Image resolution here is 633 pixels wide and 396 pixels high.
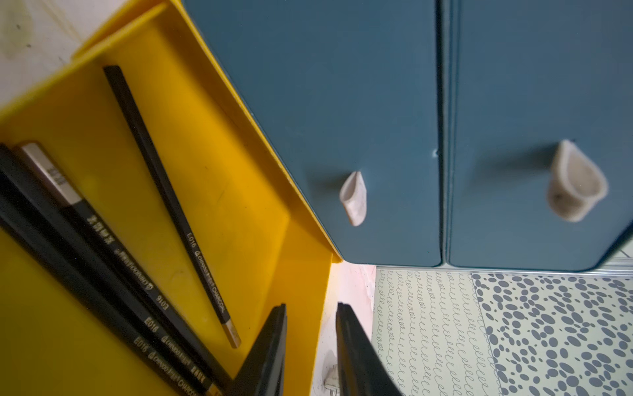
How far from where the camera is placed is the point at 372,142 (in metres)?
0.09

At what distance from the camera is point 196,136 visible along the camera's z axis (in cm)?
14.8

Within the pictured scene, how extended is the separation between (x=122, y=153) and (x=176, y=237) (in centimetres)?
5.0

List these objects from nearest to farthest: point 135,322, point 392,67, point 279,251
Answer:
1. point 392,67
2. point 135,322
3. point 279,251

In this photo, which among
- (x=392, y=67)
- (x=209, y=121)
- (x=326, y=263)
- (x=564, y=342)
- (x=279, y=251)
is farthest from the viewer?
(x=564, y=342)

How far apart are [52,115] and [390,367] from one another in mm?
719

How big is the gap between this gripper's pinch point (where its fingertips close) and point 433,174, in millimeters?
79

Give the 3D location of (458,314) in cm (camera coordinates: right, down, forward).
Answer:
(39.4, 30.5, 59.5)

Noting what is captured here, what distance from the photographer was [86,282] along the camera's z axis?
92 mm

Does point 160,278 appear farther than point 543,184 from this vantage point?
Yes

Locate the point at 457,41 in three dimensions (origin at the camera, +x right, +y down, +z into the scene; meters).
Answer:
(0.041, -0.040, 0.062)

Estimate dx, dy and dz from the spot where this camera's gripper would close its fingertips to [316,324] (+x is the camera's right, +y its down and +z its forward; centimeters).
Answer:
(0.3, 4.3, 7.3)

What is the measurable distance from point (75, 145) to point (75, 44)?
0.05 m

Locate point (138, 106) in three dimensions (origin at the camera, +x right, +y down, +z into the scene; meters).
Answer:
(-0.092, -0.043, 0.118)

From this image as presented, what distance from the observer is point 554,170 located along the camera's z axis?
78 mm

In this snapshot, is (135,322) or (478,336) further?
(478,336)

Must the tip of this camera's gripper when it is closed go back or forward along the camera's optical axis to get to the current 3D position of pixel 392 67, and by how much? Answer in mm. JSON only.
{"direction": "back", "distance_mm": 25}

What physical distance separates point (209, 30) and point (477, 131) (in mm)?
99

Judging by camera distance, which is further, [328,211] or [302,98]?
[328,211]

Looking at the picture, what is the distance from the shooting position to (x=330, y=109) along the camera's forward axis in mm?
86

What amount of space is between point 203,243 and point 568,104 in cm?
18.0

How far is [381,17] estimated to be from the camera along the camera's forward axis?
62 millimetres

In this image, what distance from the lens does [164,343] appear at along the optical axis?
0.380 ft

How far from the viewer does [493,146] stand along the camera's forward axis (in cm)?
8.3

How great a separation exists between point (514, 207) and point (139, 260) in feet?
0.60

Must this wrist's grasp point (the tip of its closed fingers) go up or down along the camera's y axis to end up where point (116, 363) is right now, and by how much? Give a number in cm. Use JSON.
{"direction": "down", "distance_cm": 2.5}

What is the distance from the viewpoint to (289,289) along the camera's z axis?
0.635 ft
